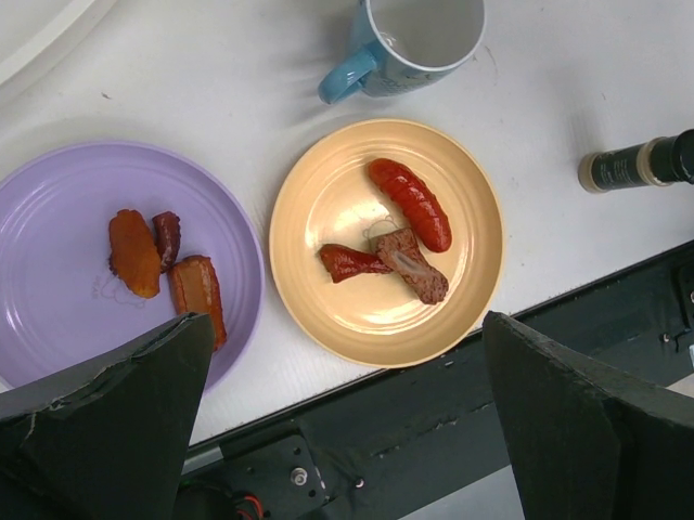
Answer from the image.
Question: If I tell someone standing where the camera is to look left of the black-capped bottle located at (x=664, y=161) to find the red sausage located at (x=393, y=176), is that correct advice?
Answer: yes

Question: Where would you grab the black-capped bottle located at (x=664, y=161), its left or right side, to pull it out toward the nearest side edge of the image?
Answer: right

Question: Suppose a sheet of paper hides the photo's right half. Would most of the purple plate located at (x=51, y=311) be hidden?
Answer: no

